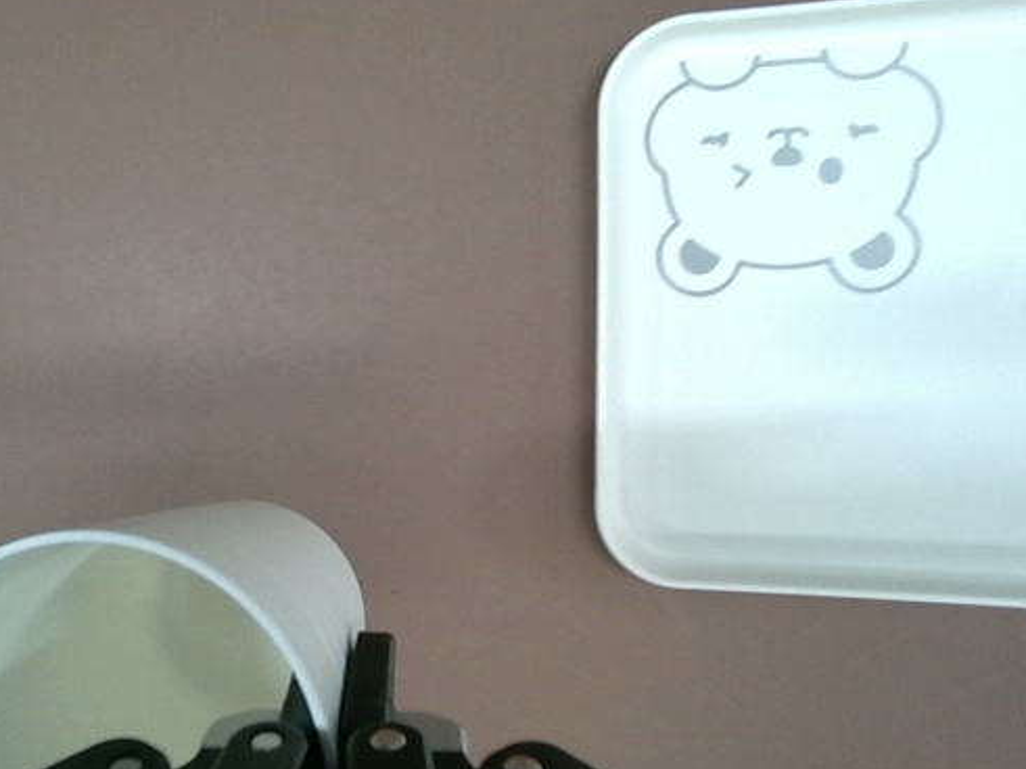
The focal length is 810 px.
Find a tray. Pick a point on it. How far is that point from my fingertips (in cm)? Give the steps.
Where the fingertips would meet: pixel (346, 708), depth ≈ 16.4 cm
Tray: pixel (830, 370), depth ≈ 31.0 cm
Ahead = object depth − fingertip depth = 31.0 − 16.4 = 14.6 cm
Right of the fingertips ≈ 17.7 cm
Down from the fingertips ≈ -7.4 cm
Straight-line distance = √(ahead² + right² + down²) = √(14.6² + 17.7² + (-7.4)²) = 24.1 cm
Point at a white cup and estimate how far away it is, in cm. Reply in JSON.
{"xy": [151, 627], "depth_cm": 20.6}
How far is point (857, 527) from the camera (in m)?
0.315
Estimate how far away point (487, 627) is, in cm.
36.0
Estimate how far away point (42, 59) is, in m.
0.379
